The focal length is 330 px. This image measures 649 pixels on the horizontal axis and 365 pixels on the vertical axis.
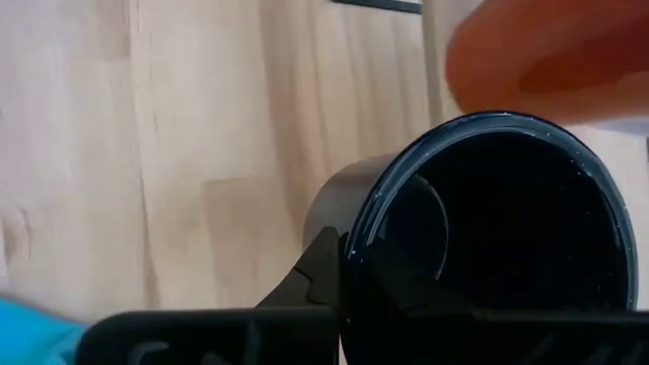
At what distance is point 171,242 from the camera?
0.890 ft

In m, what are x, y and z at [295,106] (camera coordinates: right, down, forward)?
(-0.027, -0.075, 0.315)

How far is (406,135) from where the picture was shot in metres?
0.357

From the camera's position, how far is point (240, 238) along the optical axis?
291 millimetres

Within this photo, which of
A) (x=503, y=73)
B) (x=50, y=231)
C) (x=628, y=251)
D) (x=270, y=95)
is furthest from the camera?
(x=270, y=95)

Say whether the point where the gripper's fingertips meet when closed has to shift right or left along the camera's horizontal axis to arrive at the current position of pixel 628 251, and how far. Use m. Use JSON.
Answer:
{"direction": "right", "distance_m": 0.092}

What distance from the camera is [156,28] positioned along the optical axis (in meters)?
0.275

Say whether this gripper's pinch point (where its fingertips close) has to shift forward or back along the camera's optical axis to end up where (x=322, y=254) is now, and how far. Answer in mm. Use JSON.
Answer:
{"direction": "back", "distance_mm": 26}

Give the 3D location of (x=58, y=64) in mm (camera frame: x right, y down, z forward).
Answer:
(-203, -92, 250)

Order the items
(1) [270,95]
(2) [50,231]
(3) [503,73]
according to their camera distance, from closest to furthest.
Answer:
(3) [503,73] < (2) [50,231] < (1) [270,95]

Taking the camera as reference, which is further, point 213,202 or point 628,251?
point 213,202

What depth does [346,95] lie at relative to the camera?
0.335 metres

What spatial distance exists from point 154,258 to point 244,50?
0.645 ft

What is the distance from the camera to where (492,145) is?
114 mm

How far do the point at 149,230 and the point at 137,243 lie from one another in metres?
0.013

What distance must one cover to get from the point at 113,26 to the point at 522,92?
29.8 centimetres

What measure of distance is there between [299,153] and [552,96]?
20.8cm

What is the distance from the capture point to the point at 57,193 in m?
0.245

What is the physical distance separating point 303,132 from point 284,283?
0.258 m

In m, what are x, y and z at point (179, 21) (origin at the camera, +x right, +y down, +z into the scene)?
(-0.124, -0.141, 0.282)

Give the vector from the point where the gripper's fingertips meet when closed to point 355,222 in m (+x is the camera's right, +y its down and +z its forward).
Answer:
(-0.002, -0.008, -0.016)

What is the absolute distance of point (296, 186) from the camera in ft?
1.021

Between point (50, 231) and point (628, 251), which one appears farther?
point (50, 231)

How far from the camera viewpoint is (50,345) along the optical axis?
22.7 cm

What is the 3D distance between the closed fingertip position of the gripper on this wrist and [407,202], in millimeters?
62

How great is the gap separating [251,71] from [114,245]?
0.611ft
